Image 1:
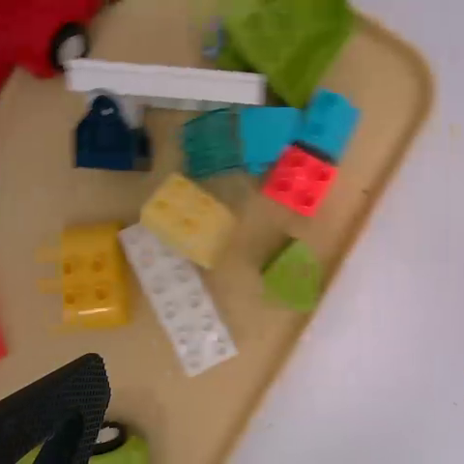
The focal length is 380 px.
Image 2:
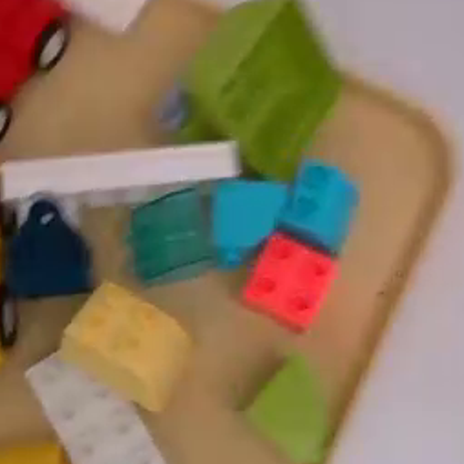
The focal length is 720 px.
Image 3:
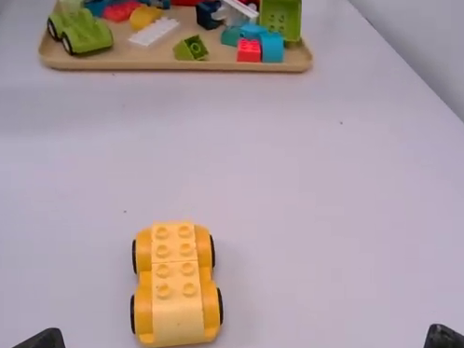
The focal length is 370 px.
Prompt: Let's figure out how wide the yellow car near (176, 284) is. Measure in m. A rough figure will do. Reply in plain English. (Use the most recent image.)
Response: Something like 0.06 m.

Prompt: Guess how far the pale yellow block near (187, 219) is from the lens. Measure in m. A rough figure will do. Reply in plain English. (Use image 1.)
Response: It's roughly 0.21 m from the lens.

